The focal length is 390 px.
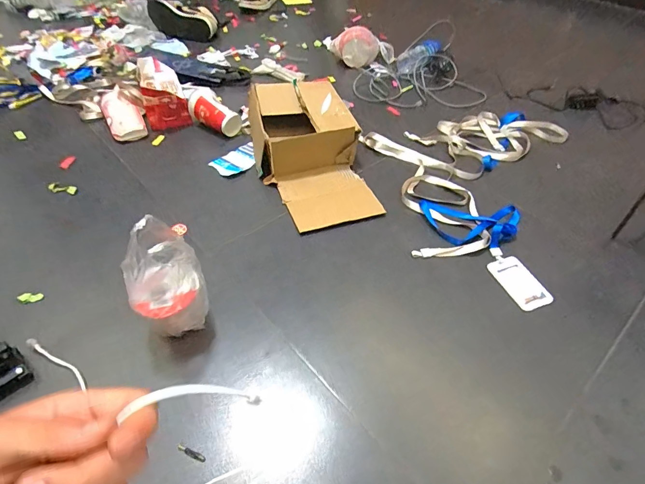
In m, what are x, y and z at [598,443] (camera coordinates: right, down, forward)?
(0.375, 0.274, 0.525)

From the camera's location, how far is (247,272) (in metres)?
0.691

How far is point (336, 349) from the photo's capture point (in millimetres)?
600

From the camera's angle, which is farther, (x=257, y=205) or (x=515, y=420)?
(x=257, y=205)

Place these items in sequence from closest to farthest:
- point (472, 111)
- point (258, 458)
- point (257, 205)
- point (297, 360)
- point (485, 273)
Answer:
1. point (258, 458)
2. point (297, 360)
3. point (485, 273)
4. point (257, 205)
5. point (472, 111)

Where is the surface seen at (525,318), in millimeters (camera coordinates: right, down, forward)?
(340, 128, 647)

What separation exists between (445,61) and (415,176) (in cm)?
58.4

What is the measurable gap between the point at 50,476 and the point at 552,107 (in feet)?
4.374

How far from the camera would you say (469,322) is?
639 millimetres

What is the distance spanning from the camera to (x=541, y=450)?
0.518m

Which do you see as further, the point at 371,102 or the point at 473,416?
the point at 371,102

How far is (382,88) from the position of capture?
1213mm

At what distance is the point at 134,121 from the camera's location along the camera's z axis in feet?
3.148

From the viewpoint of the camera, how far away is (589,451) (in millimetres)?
519

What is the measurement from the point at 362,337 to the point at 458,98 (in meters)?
0.839

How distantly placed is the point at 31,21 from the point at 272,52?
0.892m

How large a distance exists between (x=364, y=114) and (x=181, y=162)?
0.534 meters

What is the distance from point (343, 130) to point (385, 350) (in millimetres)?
481

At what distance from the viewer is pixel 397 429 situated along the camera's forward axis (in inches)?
20.71

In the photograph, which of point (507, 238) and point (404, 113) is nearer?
point (507, 238)

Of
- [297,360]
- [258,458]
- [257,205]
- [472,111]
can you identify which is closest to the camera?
[258,458]

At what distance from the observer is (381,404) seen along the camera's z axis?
548mm

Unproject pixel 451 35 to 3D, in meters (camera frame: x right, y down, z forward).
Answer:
(0.428, -0.685, 1.279)
